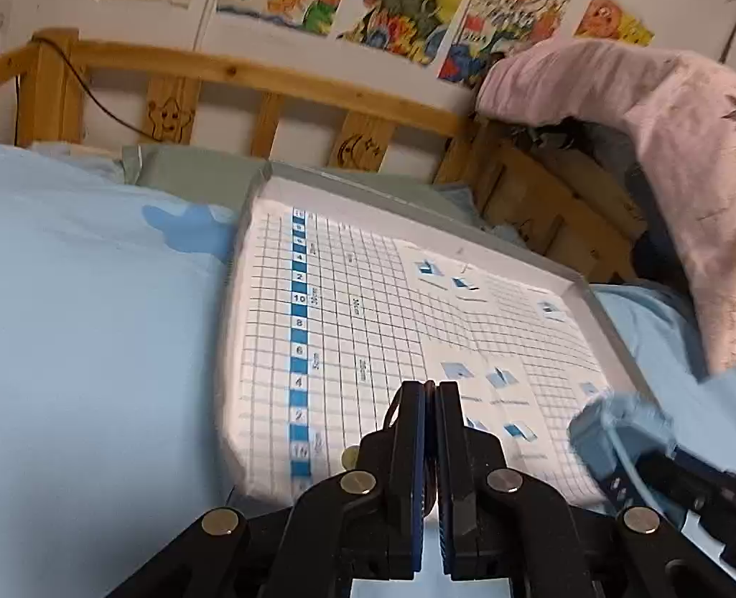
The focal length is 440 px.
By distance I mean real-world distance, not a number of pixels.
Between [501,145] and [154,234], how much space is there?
0.891 m

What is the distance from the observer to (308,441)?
0.731 ft

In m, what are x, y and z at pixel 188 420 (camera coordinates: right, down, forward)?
(-0.090, 0.059, 0.200)

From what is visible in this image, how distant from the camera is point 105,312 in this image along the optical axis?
0.651 feet

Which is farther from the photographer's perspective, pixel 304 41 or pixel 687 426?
pixel 304 41

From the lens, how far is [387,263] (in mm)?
341

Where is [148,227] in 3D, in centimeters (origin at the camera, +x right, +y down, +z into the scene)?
(-14.0, -4.3, 25.5)

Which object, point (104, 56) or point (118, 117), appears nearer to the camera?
point (104, 56)

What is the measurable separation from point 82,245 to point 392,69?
0.895 meters

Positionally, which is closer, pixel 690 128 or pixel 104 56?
pixel 690 128

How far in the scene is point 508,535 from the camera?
6.9 centimetres

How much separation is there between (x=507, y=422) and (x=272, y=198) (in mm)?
238

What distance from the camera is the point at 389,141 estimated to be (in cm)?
100.7

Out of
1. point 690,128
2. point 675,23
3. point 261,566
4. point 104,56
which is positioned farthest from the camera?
point 675,23

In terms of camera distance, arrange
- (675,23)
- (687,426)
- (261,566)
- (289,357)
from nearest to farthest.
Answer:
1. (261,566)
2. (289,357)
3. (687,426)
4. (675,23)

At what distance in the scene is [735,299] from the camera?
0.366 meters

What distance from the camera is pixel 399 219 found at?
1.201ft

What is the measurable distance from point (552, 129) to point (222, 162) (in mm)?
652

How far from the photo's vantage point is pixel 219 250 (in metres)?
0.272

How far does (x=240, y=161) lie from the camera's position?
2.756 ft

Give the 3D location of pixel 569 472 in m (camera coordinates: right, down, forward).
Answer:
(0.138, 0.124, 0.271)

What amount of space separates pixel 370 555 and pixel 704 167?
0.592 metres
